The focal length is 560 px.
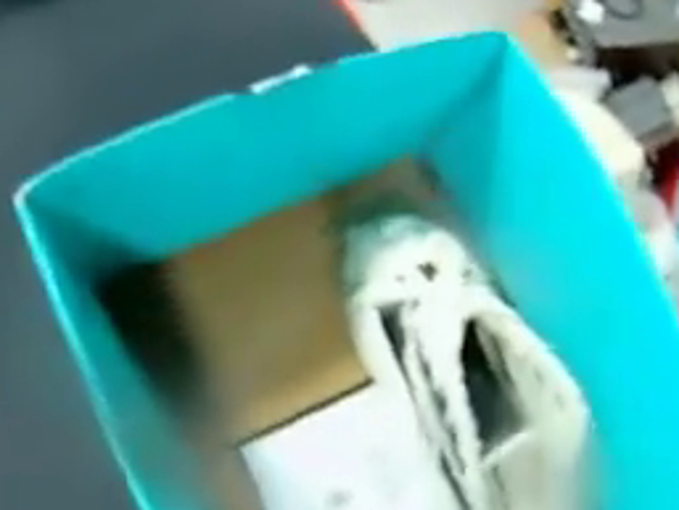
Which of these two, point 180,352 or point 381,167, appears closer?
point 180,352

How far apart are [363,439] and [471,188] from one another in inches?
7.70

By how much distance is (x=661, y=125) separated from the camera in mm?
1395

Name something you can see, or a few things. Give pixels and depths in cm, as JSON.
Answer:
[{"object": "sneaker", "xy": [479, 379], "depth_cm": 35.1}, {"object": "teal shoebox", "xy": [651, 421], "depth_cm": 29.9}]

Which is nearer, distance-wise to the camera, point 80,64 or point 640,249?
point 640,249

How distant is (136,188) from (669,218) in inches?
56.41

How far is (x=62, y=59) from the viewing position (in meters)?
0.43

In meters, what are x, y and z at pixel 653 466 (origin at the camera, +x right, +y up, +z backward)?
(0.207, -0.120, -0.300)

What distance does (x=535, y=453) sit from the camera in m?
0.33

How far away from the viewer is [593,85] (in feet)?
4.36

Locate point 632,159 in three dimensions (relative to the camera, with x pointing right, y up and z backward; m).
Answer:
(0.715, 0.265, -1.230)

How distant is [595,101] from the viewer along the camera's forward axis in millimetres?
1343

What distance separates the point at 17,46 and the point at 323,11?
0.28m

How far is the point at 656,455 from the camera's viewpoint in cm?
29.8

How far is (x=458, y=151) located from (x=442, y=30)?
4.525ft

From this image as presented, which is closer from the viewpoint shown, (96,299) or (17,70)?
(96,299)

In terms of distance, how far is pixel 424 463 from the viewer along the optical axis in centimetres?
36.4

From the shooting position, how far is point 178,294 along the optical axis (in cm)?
36.9
